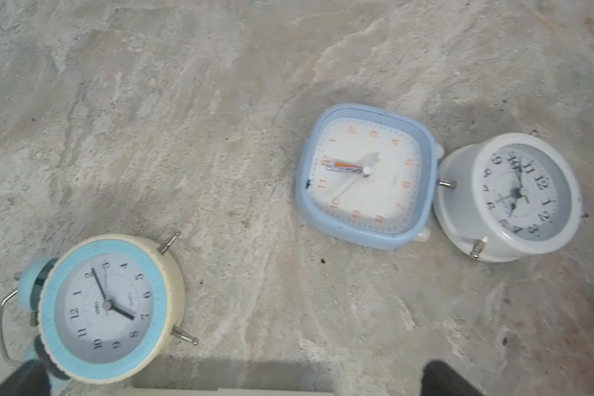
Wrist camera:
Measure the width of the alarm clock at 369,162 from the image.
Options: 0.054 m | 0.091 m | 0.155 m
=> 0.091 m
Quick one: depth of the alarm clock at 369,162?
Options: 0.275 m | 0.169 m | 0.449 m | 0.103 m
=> 0.275 m
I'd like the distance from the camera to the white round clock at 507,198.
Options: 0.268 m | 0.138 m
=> 0.268 m
